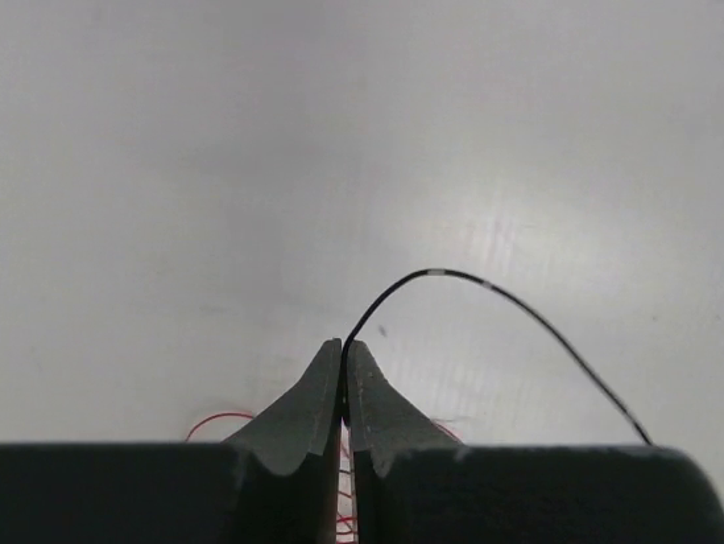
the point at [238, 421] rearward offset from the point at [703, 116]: 43mm
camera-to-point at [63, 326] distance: 267mm
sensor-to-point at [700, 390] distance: 259mm
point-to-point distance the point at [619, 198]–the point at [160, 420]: 263mm
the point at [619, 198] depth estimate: 240mm
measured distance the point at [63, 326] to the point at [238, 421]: 107mm
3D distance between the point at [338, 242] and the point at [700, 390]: 200mm
